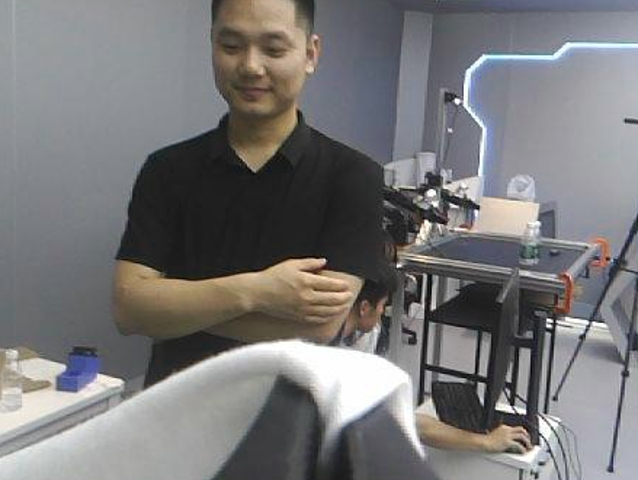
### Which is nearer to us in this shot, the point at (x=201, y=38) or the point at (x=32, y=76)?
point at (x=32, y=76)

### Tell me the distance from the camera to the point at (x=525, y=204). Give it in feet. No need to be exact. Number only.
17

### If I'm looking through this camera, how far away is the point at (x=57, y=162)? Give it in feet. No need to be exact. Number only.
9

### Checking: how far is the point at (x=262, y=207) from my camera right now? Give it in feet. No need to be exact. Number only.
4

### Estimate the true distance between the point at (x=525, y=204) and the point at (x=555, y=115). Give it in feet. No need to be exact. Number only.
3

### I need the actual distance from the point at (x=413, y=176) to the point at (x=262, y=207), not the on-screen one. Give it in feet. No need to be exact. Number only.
16

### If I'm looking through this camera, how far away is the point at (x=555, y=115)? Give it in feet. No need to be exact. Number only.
18

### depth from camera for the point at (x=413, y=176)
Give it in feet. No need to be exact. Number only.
20

